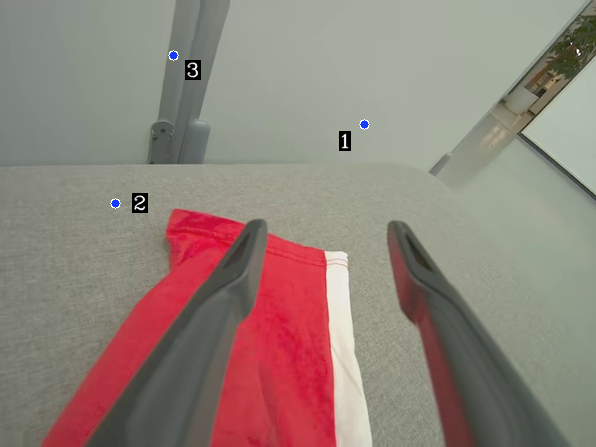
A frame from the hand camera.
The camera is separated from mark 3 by 0.461 meters.
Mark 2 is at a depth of 0.239 meters.
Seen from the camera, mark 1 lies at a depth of 0.804 meters.
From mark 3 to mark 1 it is 0.505 meters.
